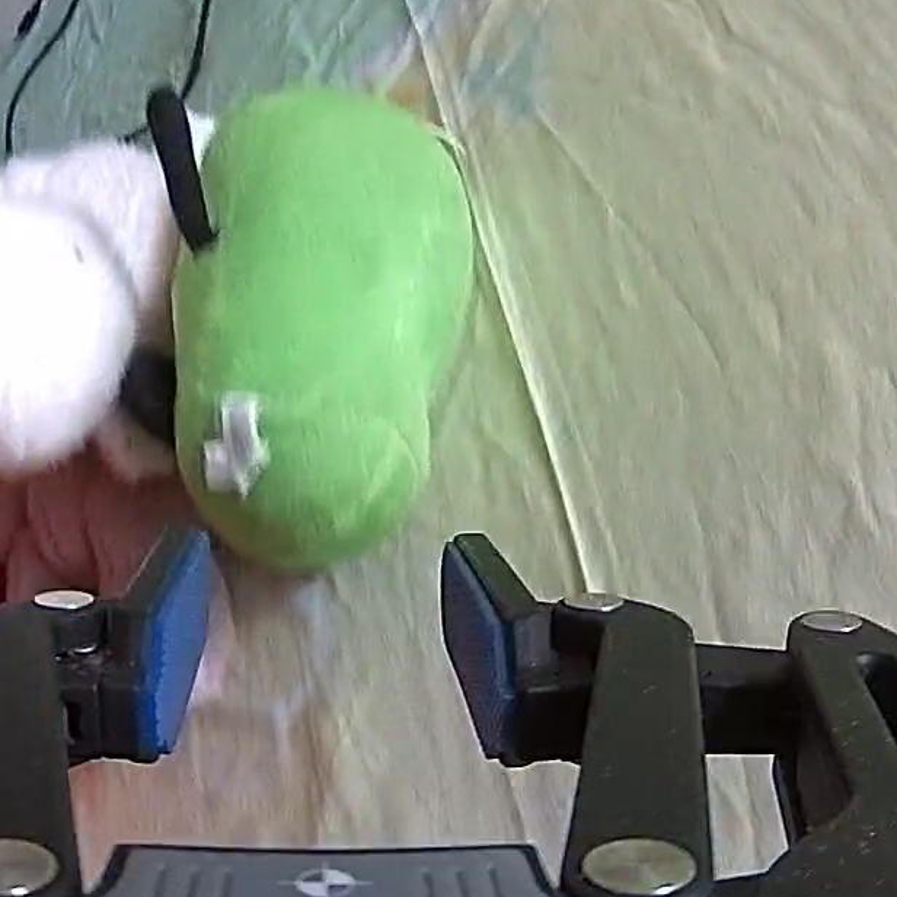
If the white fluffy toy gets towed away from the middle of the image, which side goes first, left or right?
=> left
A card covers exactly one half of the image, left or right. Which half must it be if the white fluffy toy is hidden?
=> left
